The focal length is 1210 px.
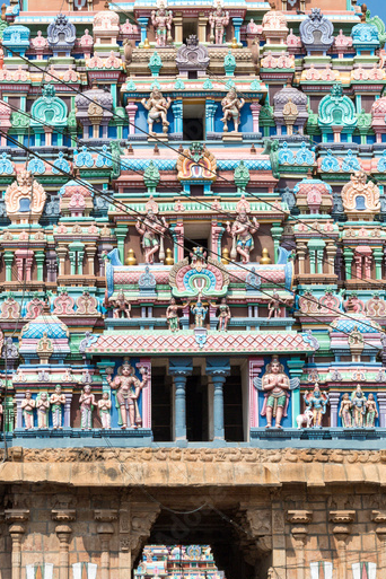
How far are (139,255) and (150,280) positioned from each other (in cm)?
207

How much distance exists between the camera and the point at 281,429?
3105 centimetres

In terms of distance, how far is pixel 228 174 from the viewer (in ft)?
118

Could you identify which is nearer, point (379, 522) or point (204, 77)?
point (379, 522)

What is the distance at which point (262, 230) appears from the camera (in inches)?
1389

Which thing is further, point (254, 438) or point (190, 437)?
point (190, 437)

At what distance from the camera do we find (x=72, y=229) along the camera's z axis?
34.3 metres

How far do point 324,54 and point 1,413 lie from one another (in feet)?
55.9

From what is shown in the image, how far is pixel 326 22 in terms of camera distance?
41.2 m

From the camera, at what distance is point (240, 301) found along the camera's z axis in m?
33.3

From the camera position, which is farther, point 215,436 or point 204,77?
point 204,77

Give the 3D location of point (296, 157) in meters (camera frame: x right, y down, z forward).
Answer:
(3.09, -3.95, 36.45)

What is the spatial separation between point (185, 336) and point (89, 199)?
556cm

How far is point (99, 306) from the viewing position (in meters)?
33.7

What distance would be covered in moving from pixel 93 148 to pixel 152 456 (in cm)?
1114

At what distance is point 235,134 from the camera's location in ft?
120

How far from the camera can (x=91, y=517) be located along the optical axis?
2943 cm

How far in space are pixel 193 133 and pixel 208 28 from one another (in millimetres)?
3456

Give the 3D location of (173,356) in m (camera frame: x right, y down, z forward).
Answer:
(-0.53, 1.78, 32.23)

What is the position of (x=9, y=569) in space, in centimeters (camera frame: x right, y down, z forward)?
(-450, 688, 2943)

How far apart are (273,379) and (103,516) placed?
5.96 meters
